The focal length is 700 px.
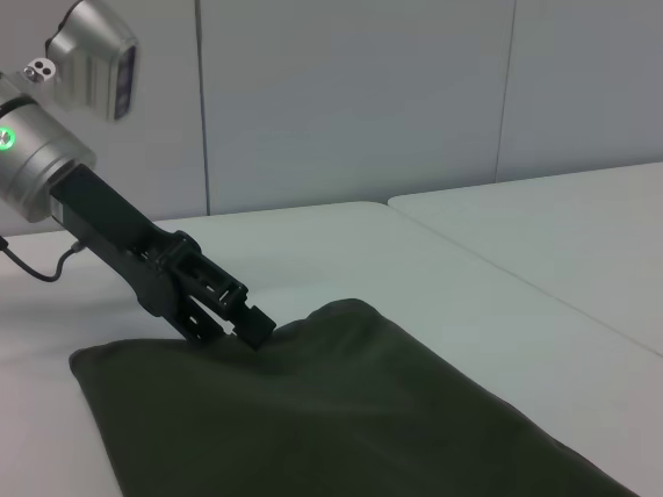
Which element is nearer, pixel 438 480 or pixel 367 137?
pixel 438 480

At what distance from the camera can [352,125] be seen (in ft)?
2.690

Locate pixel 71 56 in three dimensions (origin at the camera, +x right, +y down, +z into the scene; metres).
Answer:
(-0.176, -0.130, 0.485)

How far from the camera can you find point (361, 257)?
2.172 ft

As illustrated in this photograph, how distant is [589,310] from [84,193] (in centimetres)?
38.6

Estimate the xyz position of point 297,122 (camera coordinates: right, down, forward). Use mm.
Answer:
(-38, -141, 789)

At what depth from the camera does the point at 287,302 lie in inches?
22.13

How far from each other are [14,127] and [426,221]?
445mm

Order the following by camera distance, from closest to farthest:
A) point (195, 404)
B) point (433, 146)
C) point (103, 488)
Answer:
point (103, 488)
point (195, 404)
point (433, 146)

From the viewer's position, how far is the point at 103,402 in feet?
1.347

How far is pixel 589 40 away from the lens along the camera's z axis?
0.918 metres

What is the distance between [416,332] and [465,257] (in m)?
0.172

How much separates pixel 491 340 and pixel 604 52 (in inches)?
23.29

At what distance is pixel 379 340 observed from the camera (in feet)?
1.582

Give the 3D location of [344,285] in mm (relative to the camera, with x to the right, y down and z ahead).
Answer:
(11, 31, 598)

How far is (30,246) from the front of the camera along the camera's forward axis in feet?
2.200

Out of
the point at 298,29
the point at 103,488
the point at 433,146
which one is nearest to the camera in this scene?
the point at 103,488

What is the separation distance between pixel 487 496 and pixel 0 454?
252 millimetres

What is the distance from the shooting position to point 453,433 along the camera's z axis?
38.7cm

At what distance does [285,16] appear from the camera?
74.2cm

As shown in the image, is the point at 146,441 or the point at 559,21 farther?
the point at 559,21

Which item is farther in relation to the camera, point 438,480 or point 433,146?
point 433,146

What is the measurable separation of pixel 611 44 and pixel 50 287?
0.756 m
